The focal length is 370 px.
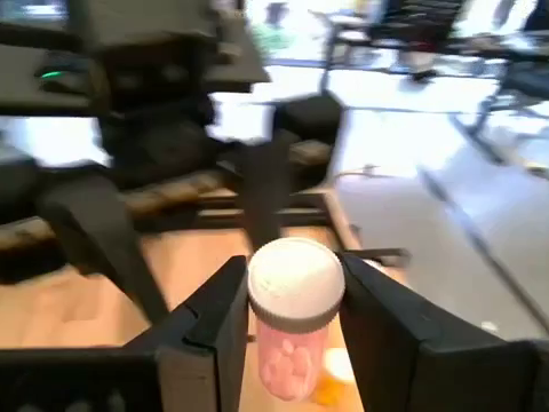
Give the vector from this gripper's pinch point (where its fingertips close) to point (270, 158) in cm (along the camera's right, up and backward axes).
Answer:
(-0.9, 4.5, -9.3)

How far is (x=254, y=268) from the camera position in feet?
0.330

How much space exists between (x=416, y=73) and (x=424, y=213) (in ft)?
7.145

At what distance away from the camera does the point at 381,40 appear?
2155 millimetres

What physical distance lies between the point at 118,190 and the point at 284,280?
105 millimetres

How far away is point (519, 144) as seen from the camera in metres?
3.193

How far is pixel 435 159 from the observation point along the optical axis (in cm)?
281.6

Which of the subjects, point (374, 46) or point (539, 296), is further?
point (374, 46)

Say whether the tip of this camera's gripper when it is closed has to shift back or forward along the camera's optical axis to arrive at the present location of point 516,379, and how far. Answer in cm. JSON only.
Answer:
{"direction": "back", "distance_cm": 6.9}

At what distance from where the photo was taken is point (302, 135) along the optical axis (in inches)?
8.21

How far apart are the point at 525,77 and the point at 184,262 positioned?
11.077 ft

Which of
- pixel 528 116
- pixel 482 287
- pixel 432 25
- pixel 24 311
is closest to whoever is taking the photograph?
pixel 24 311

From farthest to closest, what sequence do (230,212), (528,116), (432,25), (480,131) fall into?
(528,116) > (480,131) > (432,25) > (230,212)

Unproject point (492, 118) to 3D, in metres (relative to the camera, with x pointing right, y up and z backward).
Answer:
(2.008, 0.808, -3.471)

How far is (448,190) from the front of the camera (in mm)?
2534

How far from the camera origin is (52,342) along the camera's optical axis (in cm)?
48.9

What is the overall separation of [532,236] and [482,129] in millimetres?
1352

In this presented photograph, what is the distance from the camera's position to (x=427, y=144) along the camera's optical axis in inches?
117.63

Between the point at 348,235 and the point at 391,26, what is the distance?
183.5 centimetres

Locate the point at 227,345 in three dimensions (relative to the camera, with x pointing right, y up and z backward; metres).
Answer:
(-0.009, -0.026, -0.068)

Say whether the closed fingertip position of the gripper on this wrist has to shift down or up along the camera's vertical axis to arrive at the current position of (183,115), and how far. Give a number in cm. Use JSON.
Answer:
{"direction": "up", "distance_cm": 6.8}

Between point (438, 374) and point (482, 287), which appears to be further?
point (482, 287)

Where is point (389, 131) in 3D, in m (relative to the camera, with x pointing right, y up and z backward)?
(0.940, 0.615, -3.071)

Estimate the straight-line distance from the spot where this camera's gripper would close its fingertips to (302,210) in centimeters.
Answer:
66.2

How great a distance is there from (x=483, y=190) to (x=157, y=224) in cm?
283.7

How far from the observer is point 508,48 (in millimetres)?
2461

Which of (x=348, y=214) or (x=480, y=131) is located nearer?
(x=348, y=214)
